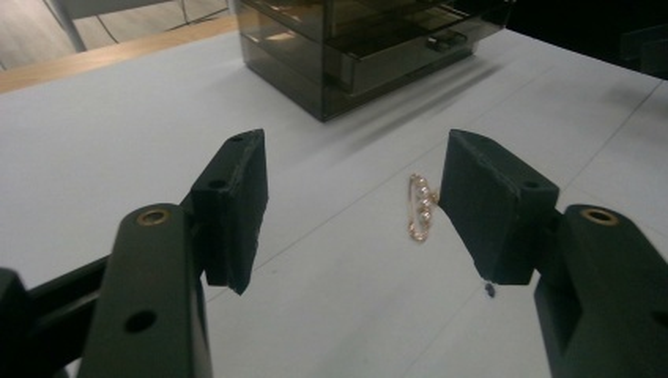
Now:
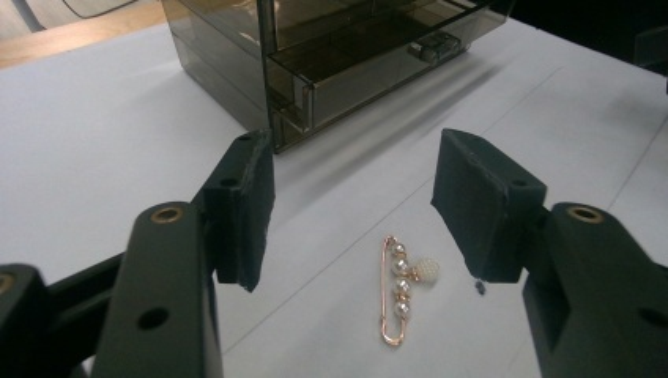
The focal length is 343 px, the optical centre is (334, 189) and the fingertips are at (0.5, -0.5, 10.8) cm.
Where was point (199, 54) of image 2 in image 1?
[265, 49]
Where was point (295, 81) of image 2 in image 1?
[343, 60]
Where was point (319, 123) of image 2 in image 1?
[360, 92]
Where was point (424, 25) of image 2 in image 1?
[438, 26]
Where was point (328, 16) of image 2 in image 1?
[366, 17]
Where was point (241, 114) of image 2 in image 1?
[296, 92]
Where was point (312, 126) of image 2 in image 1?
[355, 94]
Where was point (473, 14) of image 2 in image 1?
[476, 19]
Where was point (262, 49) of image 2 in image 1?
[323, 34]
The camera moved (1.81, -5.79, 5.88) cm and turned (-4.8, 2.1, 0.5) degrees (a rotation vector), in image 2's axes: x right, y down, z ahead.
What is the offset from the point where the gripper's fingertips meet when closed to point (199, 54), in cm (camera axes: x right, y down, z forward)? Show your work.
Match in image 1: (265, 49)
Lens distortion: small
With the camera's turn undone = (265, 49) rotated by (4.8, -2.1, -0.5) degrees = (247, 14)
Shift in x = 247 − 199 = 48 px
Pixels from centre = 247 − 334 = -87 px
Depth = (focal length × move right − pixels from centre × move ahead) / shift = (343 × 1.81 − (-87) × 5.88) / 48 = (620.83 − (-511.56)) / 48 = 1132.39 / 48 = 23.6 cm
Right of the camera = (x − centre x) × depth / focal length = (199 − 334) × 23.6 / 343 = -9.3 cm
Down from the camera = (y − centre y) × depth / focal length = (54 − 189) × 23.6 / 343 = -9.3 cm
From the fingertips = (right, down, depth) − fingertips = (-9.3, -9.3, 23.6) − (0.5, -0.5, 10.8) = (-9.8, -8.8, 12.8) cm
Between the fingers? no
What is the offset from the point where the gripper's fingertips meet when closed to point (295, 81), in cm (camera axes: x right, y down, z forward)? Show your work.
Match in image 1: (343, 60)
Lens distortion: small
With the camera's turn undone = (343, 60) rotated by (4.8, -2.1, -0.5) degrees = (329, 26)
Shift in y = 26 − 81 = -55 px
Pixels from centre = 26 − 189 = -163 px
Depth = (focal length × move down − pixels from centre × move ahead) / shift = (343 × (-5.79) − (-163) × 5.88) / (-55) = (-1985.97 − (-958.44)) / (-55) = -1027.53 / (-55) = 18.7 cm
Right of the camera = (x − centre x) × depth / focal length = (295 − 334) × 18.7 / 343 = -2.1 cm
Down from the camera = (y − centre y) × depth / focal length = (81 − 189) × 18.7 / 343 = -5.9 cm
From the fingertips = (right, down, depth) − fingertips = (-2.1, -5.9, 18.7) − (0.5, -0.5, 10.8) = (-2.6, -5.4, 7.9) cm
Between the fingers? no
